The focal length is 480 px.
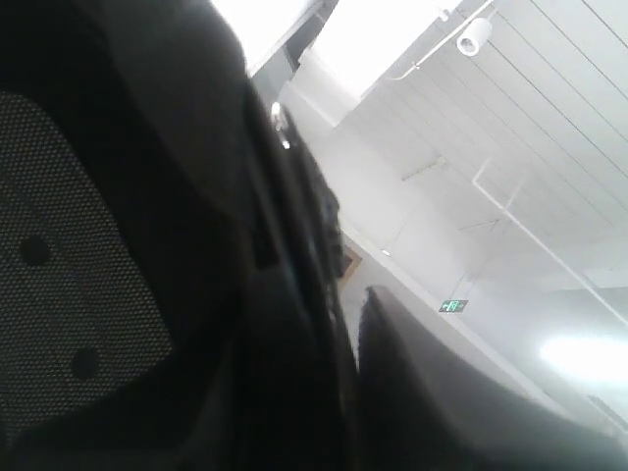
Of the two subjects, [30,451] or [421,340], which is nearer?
[30,451]

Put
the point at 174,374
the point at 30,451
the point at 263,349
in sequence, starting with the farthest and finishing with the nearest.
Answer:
the point at 263,349, the point at 174,374, the point at 30,451

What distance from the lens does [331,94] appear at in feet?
12.349

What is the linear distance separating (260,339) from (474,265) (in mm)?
5710

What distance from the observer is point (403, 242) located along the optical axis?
211.37 inches

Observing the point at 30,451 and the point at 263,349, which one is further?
the point at 263,349

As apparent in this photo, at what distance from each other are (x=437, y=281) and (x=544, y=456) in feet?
18.141

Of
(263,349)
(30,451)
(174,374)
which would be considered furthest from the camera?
(263,349)

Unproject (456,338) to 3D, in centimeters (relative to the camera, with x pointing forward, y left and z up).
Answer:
(541.0, -160.3, -138.6)

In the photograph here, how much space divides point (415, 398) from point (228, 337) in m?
0.035

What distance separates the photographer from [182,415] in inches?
2.40

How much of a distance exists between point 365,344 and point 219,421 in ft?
0.155

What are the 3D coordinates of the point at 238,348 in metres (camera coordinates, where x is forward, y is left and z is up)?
(0.088, 0.014, -0.025)

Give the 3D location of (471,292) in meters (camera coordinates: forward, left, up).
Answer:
(5.418, -1.771, -0.885)

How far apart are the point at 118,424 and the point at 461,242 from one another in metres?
5.741

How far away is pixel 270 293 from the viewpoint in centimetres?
10.6

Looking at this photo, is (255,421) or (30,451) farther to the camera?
(255,421)

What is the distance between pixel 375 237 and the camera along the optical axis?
5323 millimetres

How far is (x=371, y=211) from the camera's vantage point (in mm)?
5376

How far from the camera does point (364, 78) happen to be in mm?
3587

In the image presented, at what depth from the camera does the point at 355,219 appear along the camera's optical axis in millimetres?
5338

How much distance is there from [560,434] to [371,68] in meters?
3.611

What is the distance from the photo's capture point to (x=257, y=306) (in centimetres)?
10.4
